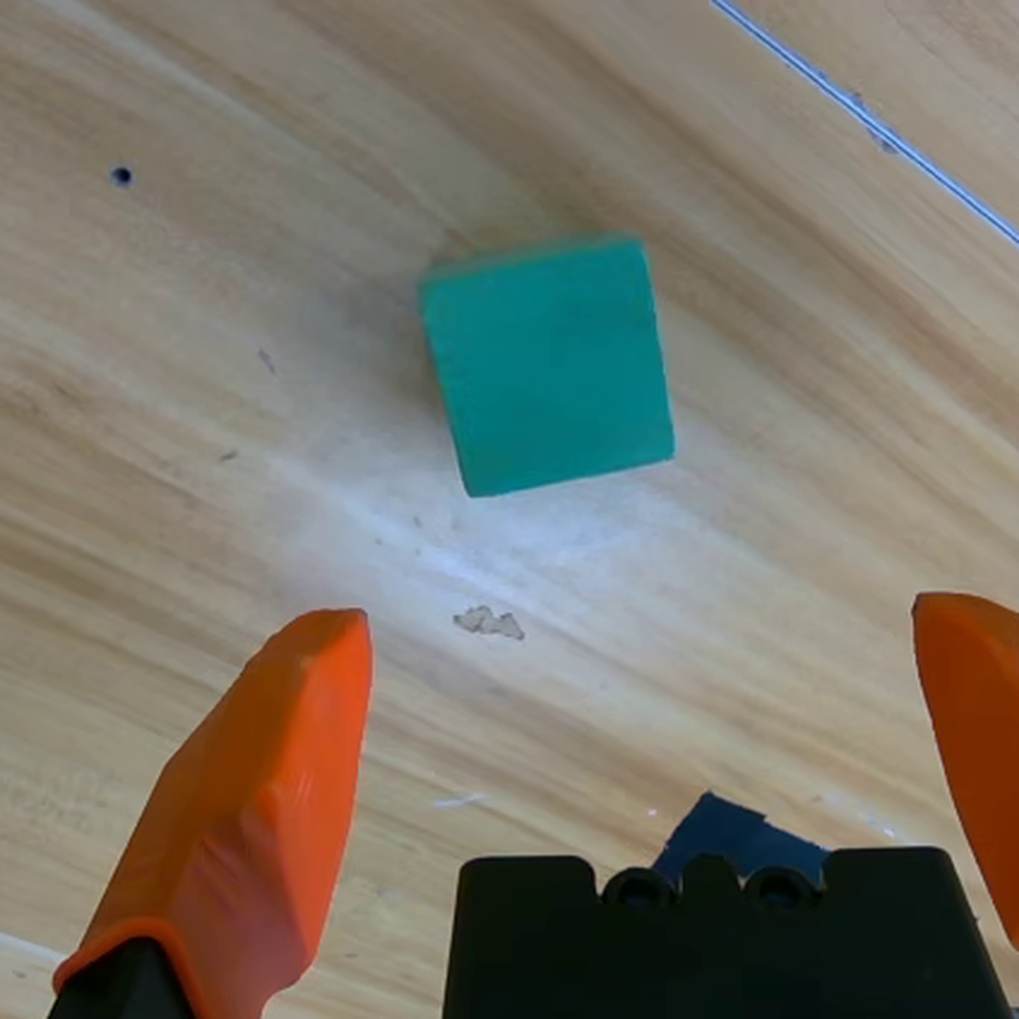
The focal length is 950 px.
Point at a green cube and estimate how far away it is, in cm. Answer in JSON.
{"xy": [546, 364], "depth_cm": 16.7}
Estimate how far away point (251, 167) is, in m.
0.186
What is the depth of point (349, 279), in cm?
19.6
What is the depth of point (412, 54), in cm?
18.1
